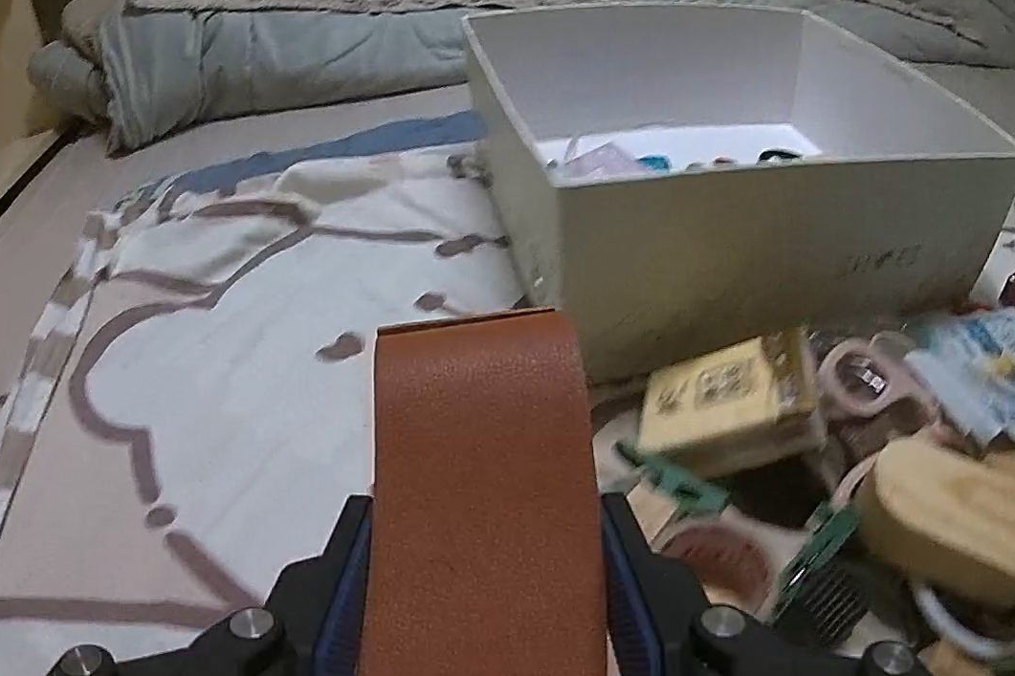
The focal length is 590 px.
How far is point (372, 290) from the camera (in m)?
0.348
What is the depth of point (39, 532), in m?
0.205
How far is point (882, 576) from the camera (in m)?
0.172
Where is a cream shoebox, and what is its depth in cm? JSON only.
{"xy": [674, 266], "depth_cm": 23.3}
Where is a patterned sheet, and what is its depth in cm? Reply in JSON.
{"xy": [175, 443], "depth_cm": 25.5}
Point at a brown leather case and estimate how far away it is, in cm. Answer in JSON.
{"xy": [483, 602], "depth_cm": 9.3}
